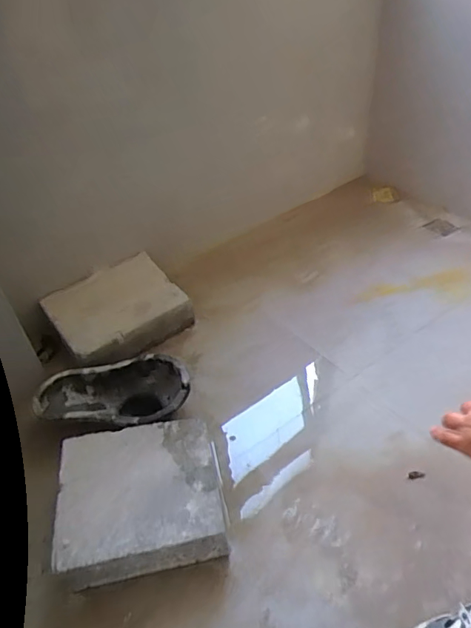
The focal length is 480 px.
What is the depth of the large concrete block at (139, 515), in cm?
93.7
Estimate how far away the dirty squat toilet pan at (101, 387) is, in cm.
112.1
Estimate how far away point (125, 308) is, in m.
1.31
